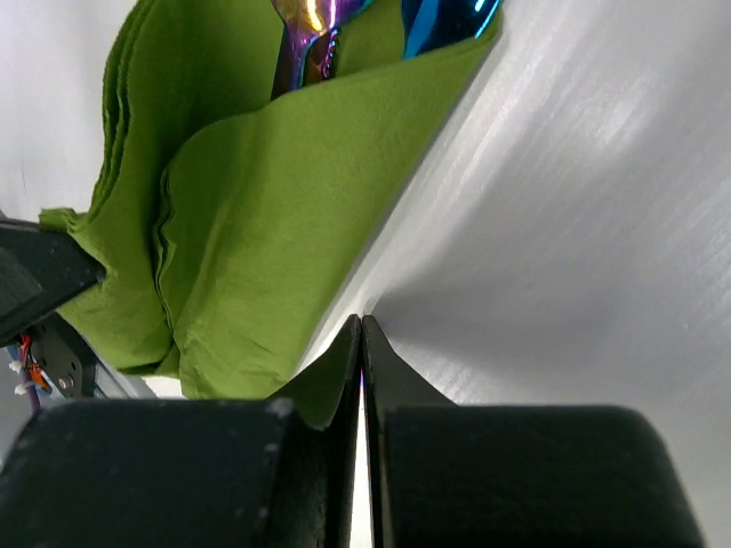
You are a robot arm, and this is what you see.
Q1. Tell me the distance from the camera to the napkin seen at <264, 228>.
A) 8.0 cm B) 14.3 cm C) 25.4 cm
A1. B) 14.3 cm

Q2. camera to the utensils seen at <308, 27> distance pls
A) 8.3 cm B) 12.0 cm
A2. B) 12.0 cm

Q3. What is the depth separation between pixel <158, 142> and pixel <199, 370>, the farther of the two?
A) 6.8 cm B) 3.2 cm C) 1.6 cm D) 14.1 cm
A3. A) 6.8 cm

Q4. How much distance separates the camera from pixel <361, 180>?
A) 7.1 cm B) 12.3 cm C) 2.3 cm D) 4.1 cm
A4. B) 12.3 cm

Q5. Tell me how far into the scene pixel <142, 208> sits, measured from the camera.
A) 20.7 cm B) 11.8 cm C) 36.3 cm
A5. B) 11.8 cm

Q6. Guess how far pixel <34, 252> is from the lens.
A) 15.5 cm B) 24.5 cm C) 9.8 cm D) 38.7 cm
A6. C) 9.8 cm

Q7. Can you tell how far pixel <472, 403> is from the camera?
A) 20.4 cm B) 13.9 cm
A7. B) 13.9 cm

Q8. Quick one: depth of pixel <706, 501>?
A) 7.4 cm B) 15.8 cm C) 10.8 cm
A8. C) 10.8 cm

